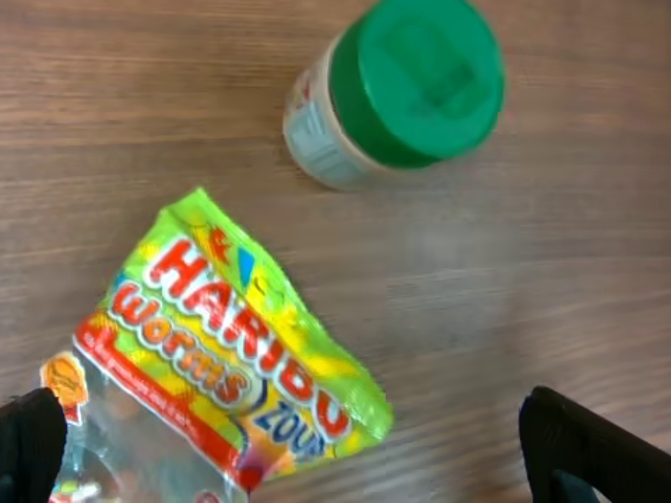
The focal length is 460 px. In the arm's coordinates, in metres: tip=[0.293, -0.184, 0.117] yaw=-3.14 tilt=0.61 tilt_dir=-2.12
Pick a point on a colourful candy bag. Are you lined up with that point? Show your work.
Colourful candy bag: at (204, 358)
Where the gripper would land if it went straight down: (211, 342)
Error right in the image: about -0.002 m
Error up in the image: about -0.007 m
Image right, in the arm's axes = (cos(yaw), sin(yaw)) = (cos(-3.14), sin(-3.14)) = (-1.000, -0.002)
Image up, in the arm's axes = (-sin(yaw), cos(yaw)) = (0.002, -1.000)
Move = error right * image right + error up * image up = -0.002 * (-1.000, -0.002) + (-0.007) * (0.002, -1.000) = (0.002, 0.007) m
Goal = tip + move = (0.293, -0.184) + (0.002, 0.007) = (0.295, -0.177) m
Length of the move = sqrt(0.002^2 + 0.007^2) = 0.007 m
Lined up (within 0.02 m)? 0.007 < 0.02, so yes
